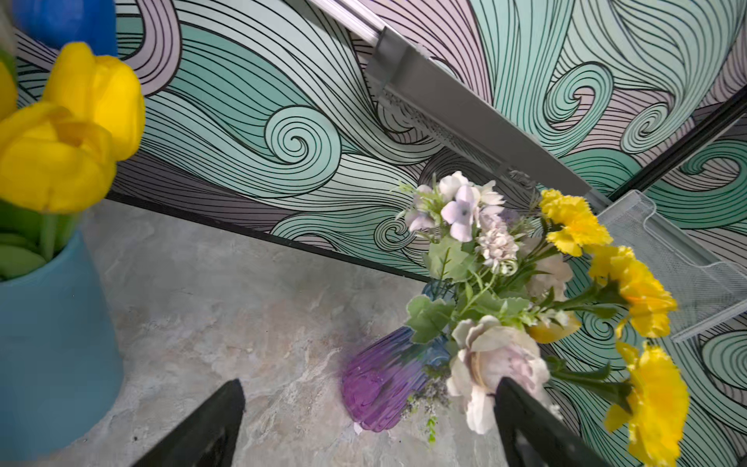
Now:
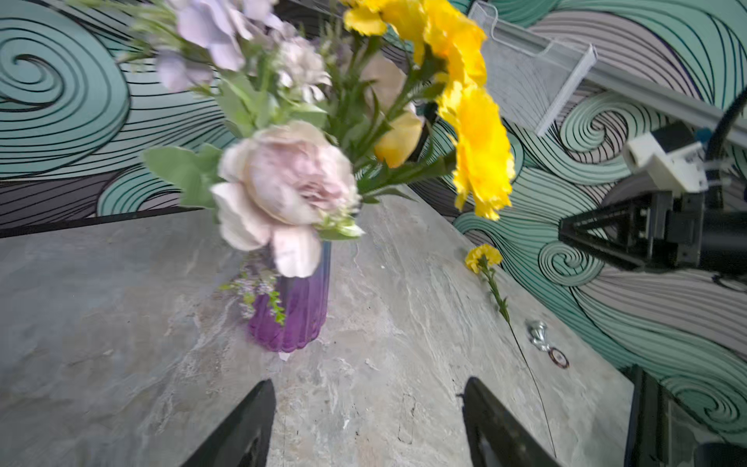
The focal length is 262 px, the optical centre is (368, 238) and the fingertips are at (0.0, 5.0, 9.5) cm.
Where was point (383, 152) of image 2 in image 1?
[540, 331]
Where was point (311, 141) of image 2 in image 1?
[530, 352]
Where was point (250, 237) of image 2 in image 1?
[461, 389]
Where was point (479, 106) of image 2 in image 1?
[665, 374]
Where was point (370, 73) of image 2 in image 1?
[544, 262]
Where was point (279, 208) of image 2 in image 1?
[492, 386]
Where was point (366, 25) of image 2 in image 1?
[563, 243]
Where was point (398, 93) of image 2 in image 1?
[566, 291]
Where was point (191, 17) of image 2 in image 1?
[451, 205]
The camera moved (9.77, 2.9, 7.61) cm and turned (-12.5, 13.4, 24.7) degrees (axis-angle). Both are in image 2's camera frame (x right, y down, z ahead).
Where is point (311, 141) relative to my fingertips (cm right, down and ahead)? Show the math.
Same point in image 1: (530, 352)
Lens distortion: small
Corrected for the turn = (530, 352) rotated by (12.5, -13.4, -24.7) degrees = (468, 229)
Parallax in x = 468 - 311 = 157 px
Pixels from centre = 468 - 368 = 100 px
Depth = (focal length * move right - pixels from centre * move ahead) / parallax = (262 * 9.77 - 100 * 7.61) / 157 = (2559.74 - 761) / 157 = 1798.74 / 157 = 11.5 cm
Right of the camera ≈ -2.5 cm
Down from the camera ≈ -4.0 cm
Offset = (right, down, depth) - fingertips = (-2.5, -4.0, 11.5) - (0.0, 5.0, 9.5) = (-2.5, -9.0, 2.0) cm
Between the fingers? no
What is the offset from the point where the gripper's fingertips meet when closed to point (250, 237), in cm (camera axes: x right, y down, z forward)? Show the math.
Same point in image 1: (461, 389)
Lens distortion: small
Corrected for the turn = (461, 389) rotated by (12.5, -13.4, -24.7) degrees = (428, 283)
Parallax in x = 428 - 250 = 178 px
Pixels from centre = 428 - 368 = 60 px
Depth = (focal length * move right - pixels from centre * move ahead) / parallax = (262 * 9.77 - 60 * 7.61) / 178 = (2559.74 - 456.6) / 178 = 2103.14 / 178 = 11.8 cm
Right of the camera = (x - centre x) * depth / focal length = (250 - 368) * 11.8 / 262 = -5.3 cm
Down from the camera = (y - centre y) * depth / focal length = (237 - 238) * 11.8 / 262 = 0.0 cm
Offset = (right, down, depth) - fingertips = (-5.3, 0.0, 11.8) - (0.0, 5.0, 9.5) = (-5.3, -5.0, 2.3) cm
Between the fingers? no
